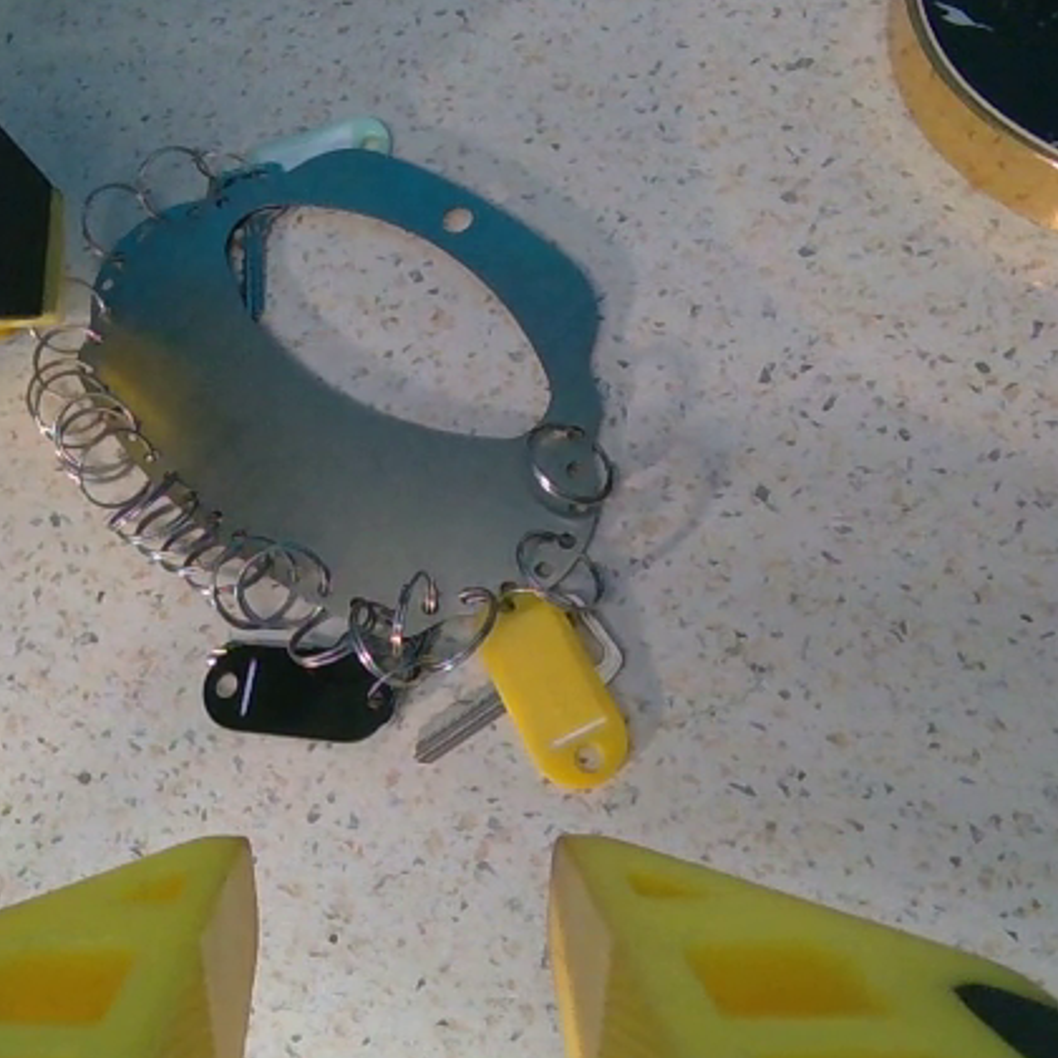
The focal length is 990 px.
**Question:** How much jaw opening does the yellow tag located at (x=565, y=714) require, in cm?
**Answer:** 2.2 centimetres

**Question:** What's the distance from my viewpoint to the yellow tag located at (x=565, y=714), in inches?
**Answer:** 8.7 inches

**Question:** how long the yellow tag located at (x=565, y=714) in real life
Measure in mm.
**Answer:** 44 millimetres

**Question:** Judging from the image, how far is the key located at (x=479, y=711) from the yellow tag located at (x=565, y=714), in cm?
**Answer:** 2.1 centimetres

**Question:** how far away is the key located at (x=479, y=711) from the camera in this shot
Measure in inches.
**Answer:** 9.1 inches

